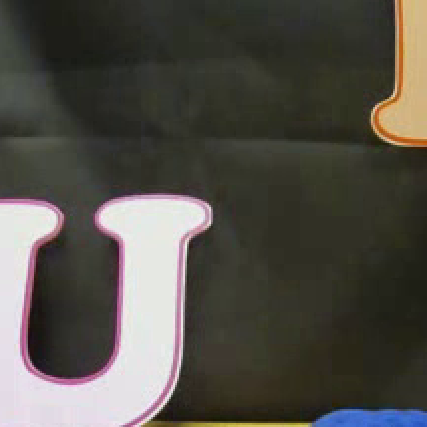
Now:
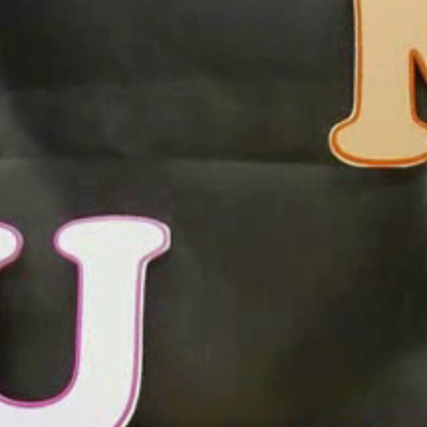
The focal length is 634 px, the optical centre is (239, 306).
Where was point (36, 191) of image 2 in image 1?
[77, 170]
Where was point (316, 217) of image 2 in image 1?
[357, 197]
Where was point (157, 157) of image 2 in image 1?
[199, 137]
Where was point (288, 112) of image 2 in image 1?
[330, 92]
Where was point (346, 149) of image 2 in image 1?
[388, 129]
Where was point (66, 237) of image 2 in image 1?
[107, 215]
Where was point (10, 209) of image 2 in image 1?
[51, 187]
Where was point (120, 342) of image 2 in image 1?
[161, 320]
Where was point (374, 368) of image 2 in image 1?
[413, 349]
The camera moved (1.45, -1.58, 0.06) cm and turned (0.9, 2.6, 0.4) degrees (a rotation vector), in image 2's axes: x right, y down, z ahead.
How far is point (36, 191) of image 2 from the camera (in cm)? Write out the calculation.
In image 1: (77, 170)
Lens distortion: too large to triangulate
Depth ≈ 70.5 cm
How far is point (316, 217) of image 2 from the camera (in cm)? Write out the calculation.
In image 1: (357, 197)
Lens distortion: too large to triangulate
Depth ≈ 71.6 cm
